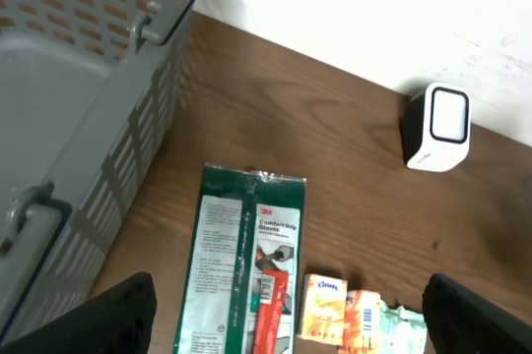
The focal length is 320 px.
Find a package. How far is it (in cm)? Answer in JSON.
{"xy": [250, 205], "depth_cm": 42.2}
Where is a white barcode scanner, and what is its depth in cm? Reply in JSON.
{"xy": [436, 116], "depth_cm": 48.9}
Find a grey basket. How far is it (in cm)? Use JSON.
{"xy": [75, 59], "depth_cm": 40.9}
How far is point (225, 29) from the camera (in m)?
0.526
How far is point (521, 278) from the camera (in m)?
0.521
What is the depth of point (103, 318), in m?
0.071
